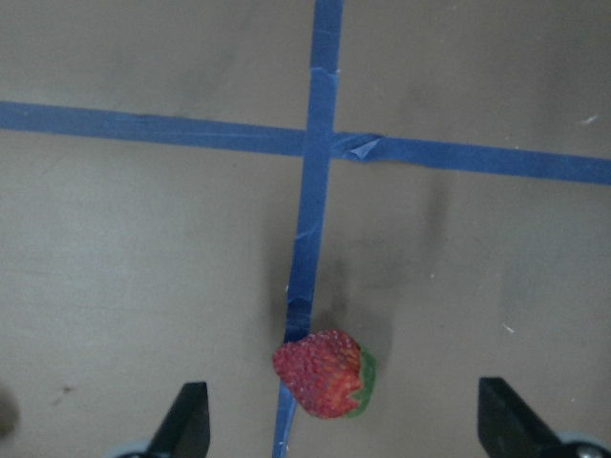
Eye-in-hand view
Please report the distance between the lens and the point at (x=345, y=284).
Answer:
18.0 centimeters
Which sits further from the lens, the point at (x=384, y=355) or the point at (x=267, y=27)?
Answer:
The point at (x=384, y=355)
depth of the point at (x=215, y=394)
Answer:
18.8 centimeters
